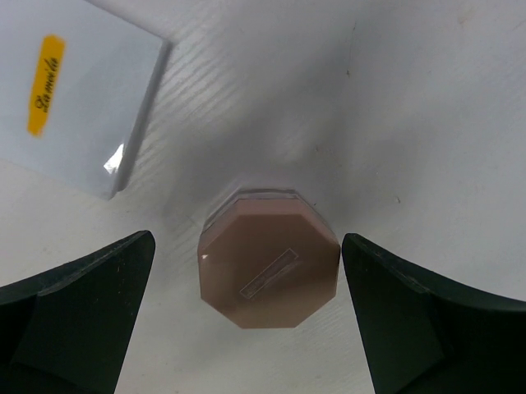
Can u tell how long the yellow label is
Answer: 0.042 meters.
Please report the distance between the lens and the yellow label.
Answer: 0.128 meters.
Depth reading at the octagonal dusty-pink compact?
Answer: 0.142 meters.
